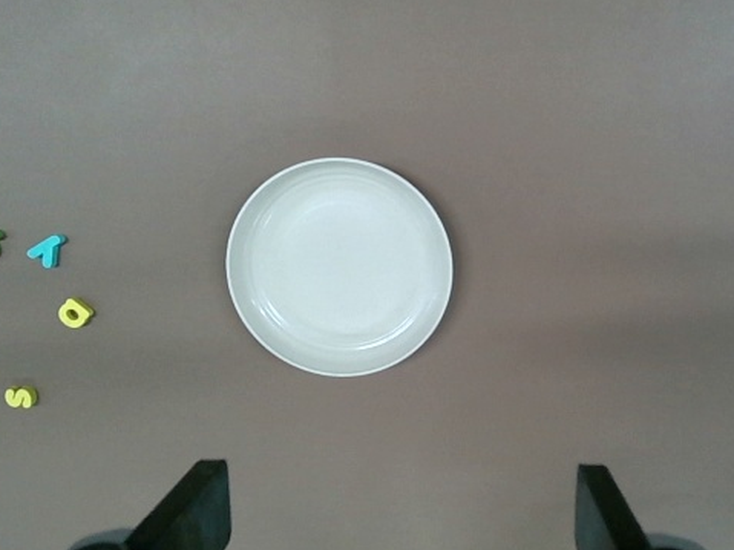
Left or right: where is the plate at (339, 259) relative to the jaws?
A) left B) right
A) left
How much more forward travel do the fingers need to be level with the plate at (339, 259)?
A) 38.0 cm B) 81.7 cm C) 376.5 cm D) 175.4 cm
A) 38.0 cm
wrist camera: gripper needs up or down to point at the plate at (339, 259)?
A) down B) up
B) up
